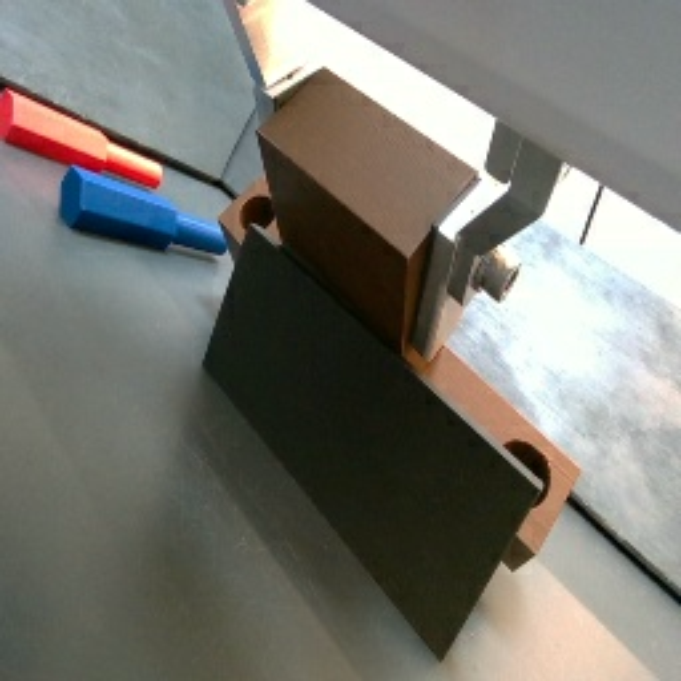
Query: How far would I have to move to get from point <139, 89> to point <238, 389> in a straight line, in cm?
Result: Approx. 34 centimetres.
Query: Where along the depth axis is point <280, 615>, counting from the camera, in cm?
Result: Approx. 10 centimetres.
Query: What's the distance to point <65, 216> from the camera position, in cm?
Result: Approx. 20 centimetres.
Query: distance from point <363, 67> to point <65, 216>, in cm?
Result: Approx. 54 centimetres.
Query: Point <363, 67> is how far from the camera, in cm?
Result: Approx. 64 centimetres.
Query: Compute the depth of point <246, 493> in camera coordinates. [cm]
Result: Approx. 13 centimetres.
